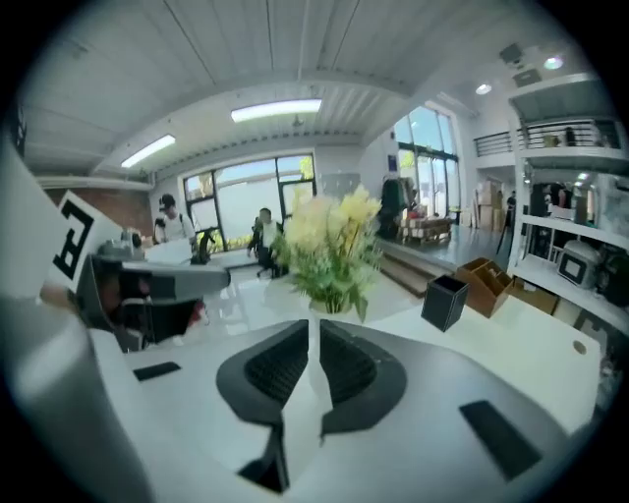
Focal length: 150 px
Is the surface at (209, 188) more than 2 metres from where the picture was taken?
yes

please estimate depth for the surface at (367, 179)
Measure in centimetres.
335.8 centimetres

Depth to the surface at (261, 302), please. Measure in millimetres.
2050 millimetres

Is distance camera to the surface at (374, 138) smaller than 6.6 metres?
yes

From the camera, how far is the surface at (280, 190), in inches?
137.4 inches

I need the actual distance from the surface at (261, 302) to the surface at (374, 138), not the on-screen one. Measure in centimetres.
390.5 centimetres

